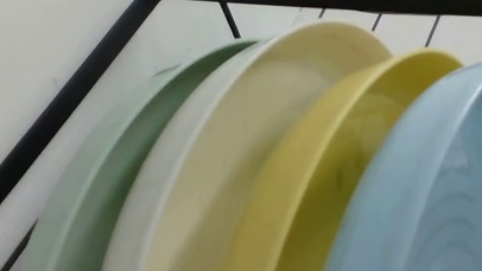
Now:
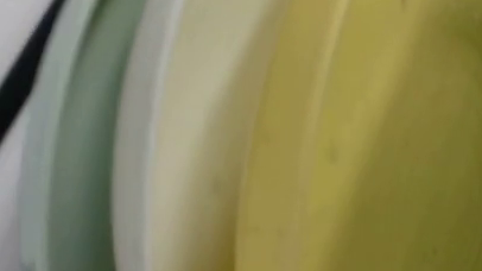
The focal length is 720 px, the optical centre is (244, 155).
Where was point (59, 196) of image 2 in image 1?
out of view
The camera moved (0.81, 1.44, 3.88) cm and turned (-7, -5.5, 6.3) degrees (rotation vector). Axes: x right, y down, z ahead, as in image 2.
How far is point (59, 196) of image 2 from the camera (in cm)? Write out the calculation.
In image 1: out of view, so can't triangulate
Estimated depth ≈ 13.0 cm
